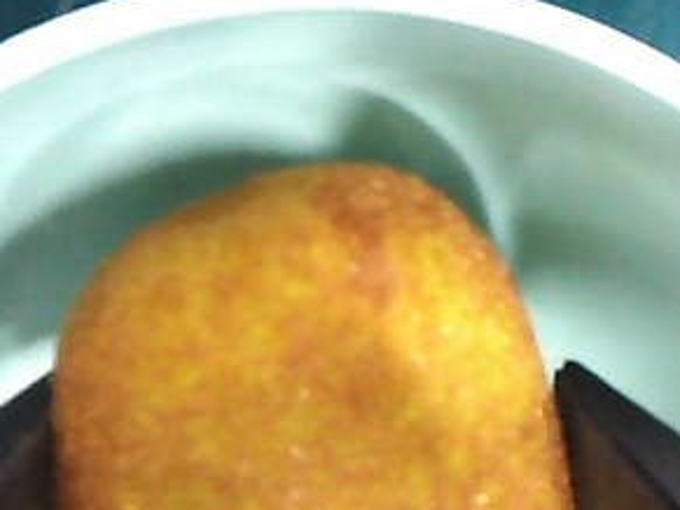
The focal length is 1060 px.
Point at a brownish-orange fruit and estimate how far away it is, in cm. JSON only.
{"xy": [311, 445], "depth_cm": 10.1}
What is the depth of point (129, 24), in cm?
9.1
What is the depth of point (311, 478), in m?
0.100
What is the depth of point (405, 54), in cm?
11.9
